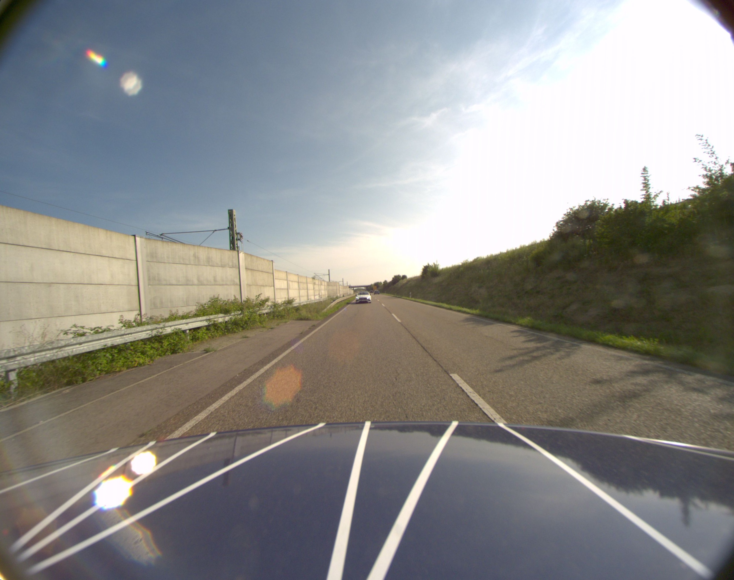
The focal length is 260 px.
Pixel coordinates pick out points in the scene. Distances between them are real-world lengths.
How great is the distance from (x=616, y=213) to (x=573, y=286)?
3.98 m

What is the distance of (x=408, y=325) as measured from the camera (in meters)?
10.8

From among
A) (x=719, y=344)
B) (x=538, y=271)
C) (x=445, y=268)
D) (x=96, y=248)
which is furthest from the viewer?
(x=445, y=268)

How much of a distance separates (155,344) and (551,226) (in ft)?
73.4

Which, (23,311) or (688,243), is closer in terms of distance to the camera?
(23,311)

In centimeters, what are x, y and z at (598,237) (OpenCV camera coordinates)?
(1256, -304, 1406)

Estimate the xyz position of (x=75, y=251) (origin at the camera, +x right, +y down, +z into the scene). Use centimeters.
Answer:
(-943, -135, 830)

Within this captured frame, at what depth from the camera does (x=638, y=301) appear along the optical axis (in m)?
8.49

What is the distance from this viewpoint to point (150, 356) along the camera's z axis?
6.16 m

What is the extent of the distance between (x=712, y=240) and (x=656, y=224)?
1729mm

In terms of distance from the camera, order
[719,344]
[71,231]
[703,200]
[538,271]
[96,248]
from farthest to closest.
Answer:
[538,271]
[703,200]
[96,248]
[71,231]
[719,344]

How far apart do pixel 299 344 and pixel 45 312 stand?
7.21m

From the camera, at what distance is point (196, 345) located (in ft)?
26.0

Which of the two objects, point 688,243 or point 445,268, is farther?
point 445,268

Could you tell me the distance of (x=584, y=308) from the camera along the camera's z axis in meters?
10.1

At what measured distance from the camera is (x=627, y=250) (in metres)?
10.8

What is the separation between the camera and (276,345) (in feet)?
26.4

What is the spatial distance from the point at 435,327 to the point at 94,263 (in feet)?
40.1

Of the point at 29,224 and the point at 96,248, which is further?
the point at 96,248

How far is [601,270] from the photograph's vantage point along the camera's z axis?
38.3 feet

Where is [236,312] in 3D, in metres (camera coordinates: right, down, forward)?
(-5.46, 0.80, 10.67)

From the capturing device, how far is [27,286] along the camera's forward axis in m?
7.07

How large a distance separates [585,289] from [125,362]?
15.8 m
